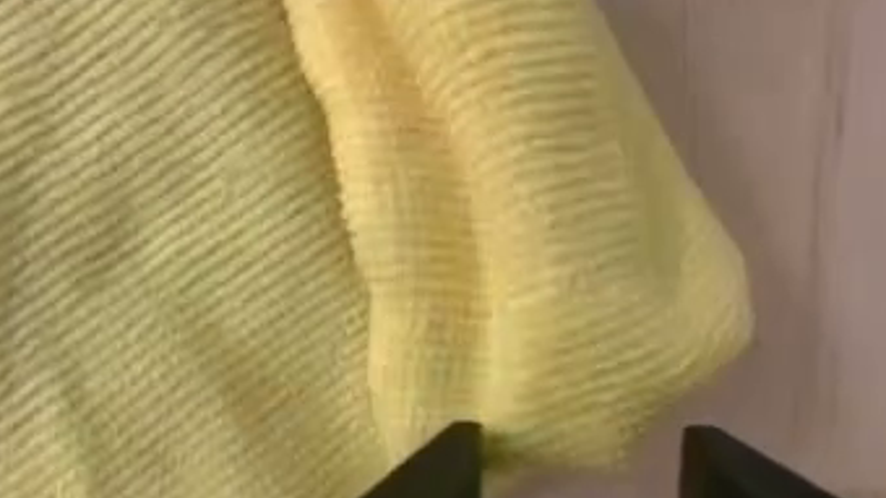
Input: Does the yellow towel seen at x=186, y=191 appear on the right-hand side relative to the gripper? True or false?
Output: False.
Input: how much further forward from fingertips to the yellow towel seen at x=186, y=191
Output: 1.9 cm.
